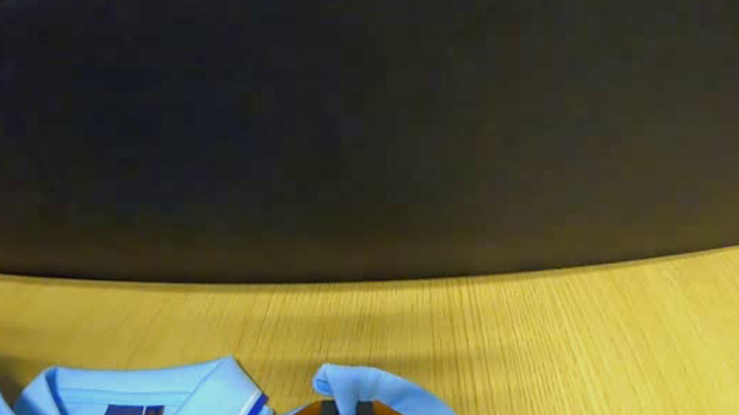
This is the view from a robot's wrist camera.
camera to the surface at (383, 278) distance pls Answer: around 29.0 centimetres
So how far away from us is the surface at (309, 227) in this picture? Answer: around 25.3 centimetres
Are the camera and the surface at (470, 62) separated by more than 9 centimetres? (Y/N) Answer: Y
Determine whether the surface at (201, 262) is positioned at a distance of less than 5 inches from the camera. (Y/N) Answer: N
